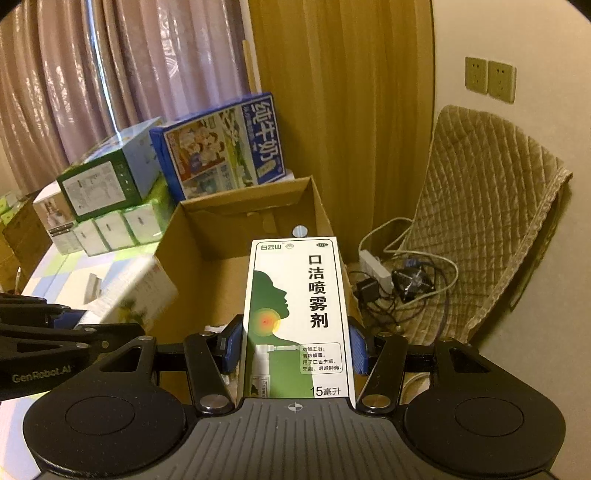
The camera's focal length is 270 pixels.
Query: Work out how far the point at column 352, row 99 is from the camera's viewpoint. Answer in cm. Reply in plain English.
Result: Along the camera's viewing axis, the point at column 352, row 99 is 64.8 cm out.
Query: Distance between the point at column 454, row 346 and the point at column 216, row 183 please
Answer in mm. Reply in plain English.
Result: The direct distance between the point at column 454, row 346 and the point at column 216, row 183 works out to 578 mm.
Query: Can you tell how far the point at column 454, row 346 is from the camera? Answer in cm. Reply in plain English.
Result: The point at column 454, row 346 has a depth from the camera of 7.7 cm.
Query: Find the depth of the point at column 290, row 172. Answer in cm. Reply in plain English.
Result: From where the picture was taken, the point at column 290, row 172 is about 72.4 cm away.
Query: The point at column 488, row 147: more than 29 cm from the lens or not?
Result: yes
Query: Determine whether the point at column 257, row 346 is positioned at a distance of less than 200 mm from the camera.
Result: yes
